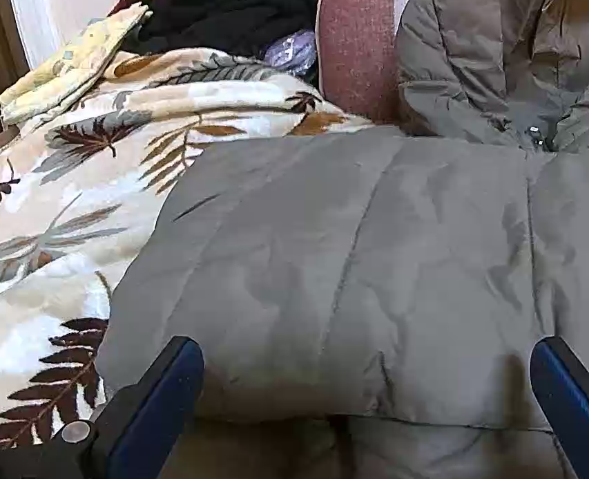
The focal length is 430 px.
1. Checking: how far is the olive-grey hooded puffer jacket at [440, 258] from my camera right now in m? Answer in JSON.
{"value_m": 0.148}
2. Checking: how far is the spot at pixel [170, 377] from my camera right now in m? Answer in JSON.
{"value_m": 0.098}
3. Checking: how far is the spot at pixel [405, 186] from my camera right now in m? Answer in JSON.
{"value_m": 0.185}
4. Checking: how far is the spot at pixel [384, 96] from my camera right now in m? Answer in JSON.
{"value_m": 0.433}
